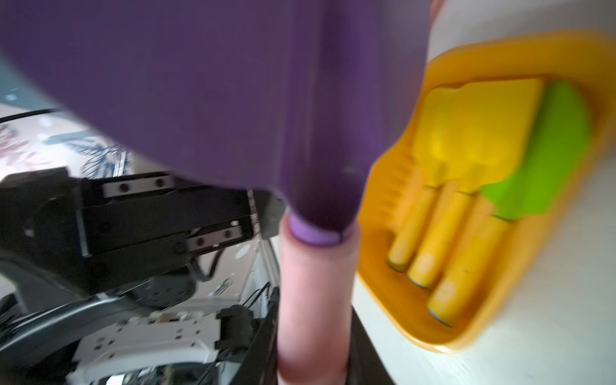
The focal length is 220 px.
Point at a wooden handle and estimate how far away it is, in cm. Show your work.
Position in the image: (454, 292)
Endpoints: (437, 318), (501, 219)
Size in the image = √((501 − 437)² + (318 − 219)²) = 118 px
Physical size ≈ 10.0 cm
Depth = focal length × physical size / size in the image = 220 × 10.0 / 118 = 18.6 cm
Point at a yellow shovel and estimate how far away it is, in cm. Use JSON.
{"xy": [495, 113], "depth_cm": 20.1}
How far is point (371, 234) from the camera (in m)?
0.284
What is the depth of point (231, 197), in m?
0.145
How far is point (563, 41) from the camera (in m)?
0.160
